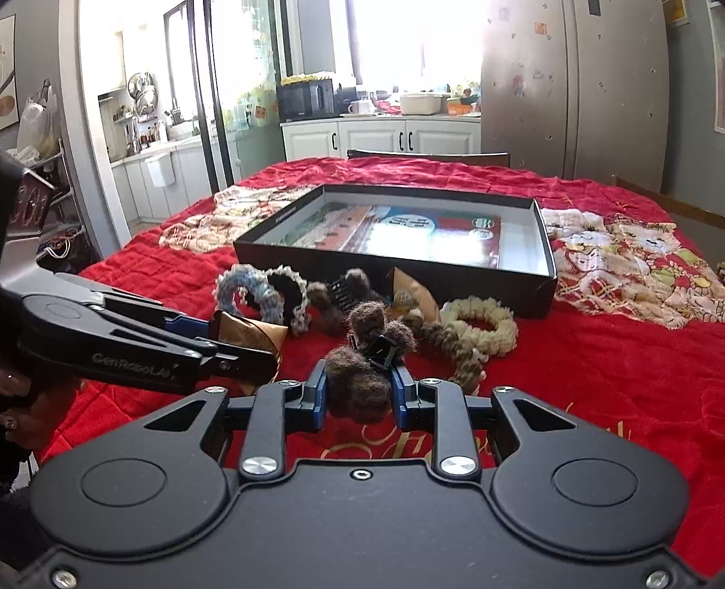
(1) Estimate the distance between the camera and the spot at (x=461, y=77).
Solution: The camera is 180.3 cm from the spot at (x=461, y=77).
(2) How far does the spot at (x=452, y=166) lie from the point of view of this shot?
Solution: Around 68.3 cm.
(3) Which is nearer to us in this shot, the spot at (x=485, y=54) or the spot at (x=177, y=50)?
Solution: The nearer one is the spot at (x=485, y=54).
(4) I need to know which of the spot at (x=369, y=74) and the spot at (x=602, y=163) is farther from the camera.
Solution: I'd go with the spot at (x=369, y=74).
